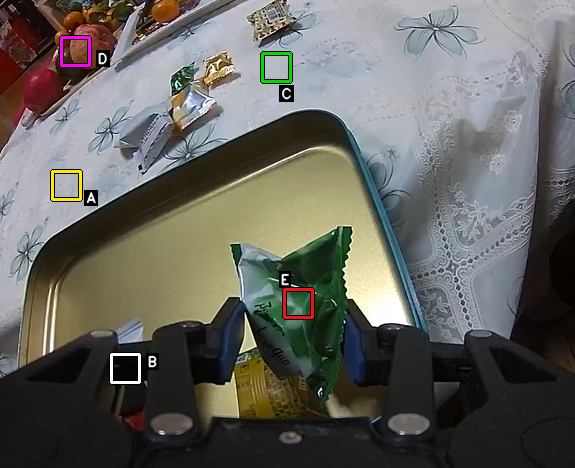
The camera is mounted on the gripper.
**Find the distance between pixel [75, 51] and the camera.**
about 55.7 centimeters

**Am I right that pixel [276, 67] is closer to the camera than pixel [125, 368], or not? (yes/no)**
no

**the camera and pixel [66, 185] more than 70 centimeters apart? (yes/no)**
no

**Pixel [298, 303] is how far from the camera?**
about 12.5 centimeters

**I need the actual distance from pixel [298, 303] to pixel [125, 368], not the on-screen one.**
about 5.8 centimeters

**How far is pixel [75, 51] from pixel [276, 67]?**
about 41.3 centimeters

